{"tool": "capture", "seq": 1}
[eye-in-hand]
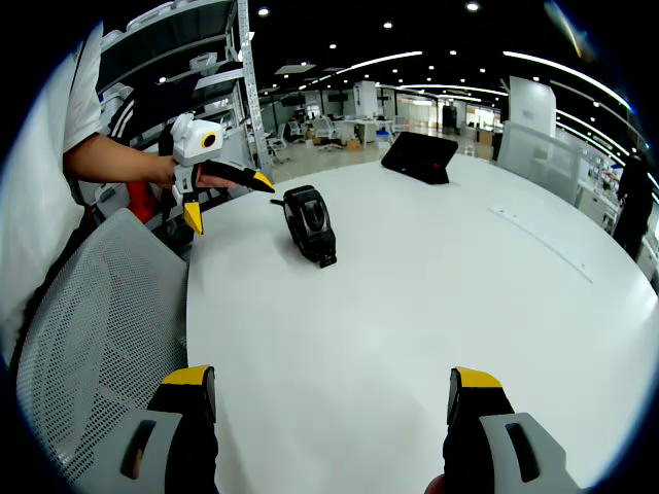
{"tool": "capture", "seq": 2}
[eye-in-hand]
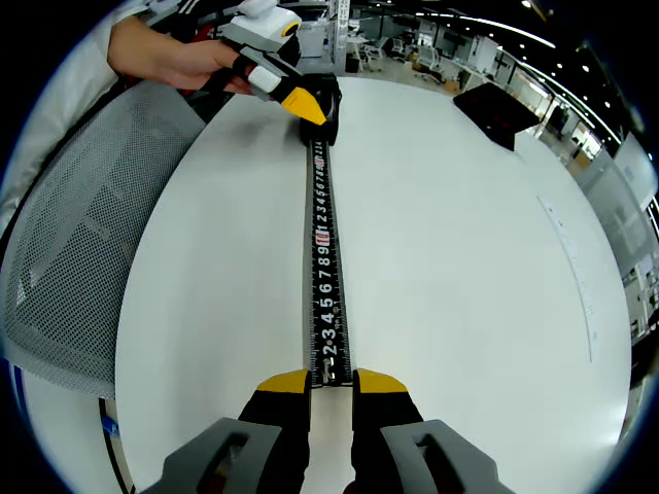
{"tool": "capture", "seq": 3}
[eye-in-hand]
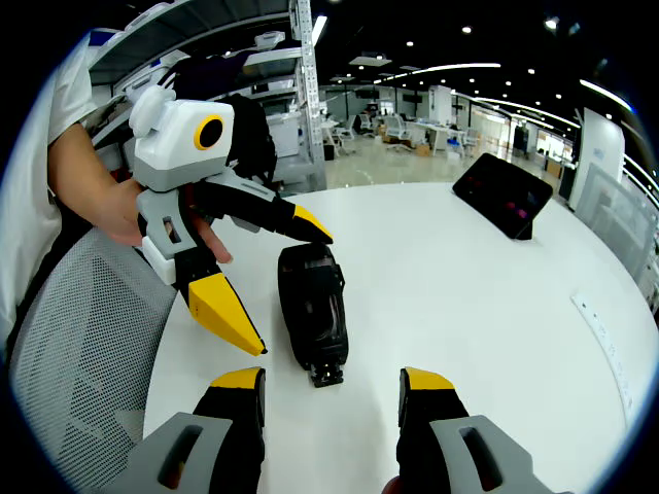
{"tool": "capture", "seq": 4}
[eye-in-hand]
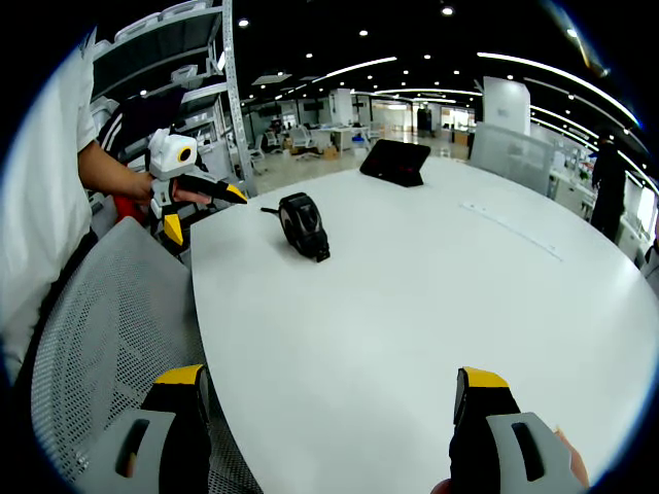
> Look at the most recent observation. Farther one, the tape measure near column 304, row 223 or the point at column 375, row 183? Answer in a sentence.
Between the tape measure near column 304, row 223 and the point at column 375, row 183, the one lying at greater depth is the point at column 375, row 183.
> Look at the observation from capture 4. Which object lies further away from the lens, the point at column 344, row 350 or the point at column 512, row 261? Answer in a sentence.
Measured from the camera, the farther of the point at column 344, row 350 and the point at column 512, row 261 is the point at column 512, row 261.
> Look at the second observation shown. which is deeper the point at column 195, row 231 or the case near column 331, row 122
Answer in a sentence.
Comparing how far the point at column 195, row 231 and the case near column 331, row 122 are from the camera, the farther is the case near column 331, row 122.
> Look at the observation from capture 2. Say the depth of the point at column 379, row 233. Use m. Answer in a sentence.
From the lens, the point at column 379, row 233 is about 0.184 m away.
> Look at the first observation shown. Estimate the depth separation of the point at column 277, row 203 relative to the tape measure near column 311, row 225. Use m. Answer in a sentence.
The depth gap between the tape measure near column 311, row 225 and the farther point at column 277, row 203 is 0.206 m.
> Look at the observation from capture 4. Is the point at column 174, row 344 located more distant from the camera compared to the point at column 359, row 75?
Nope
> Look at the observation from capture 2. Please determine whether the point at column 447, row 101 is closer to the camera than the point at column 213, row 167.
Nope
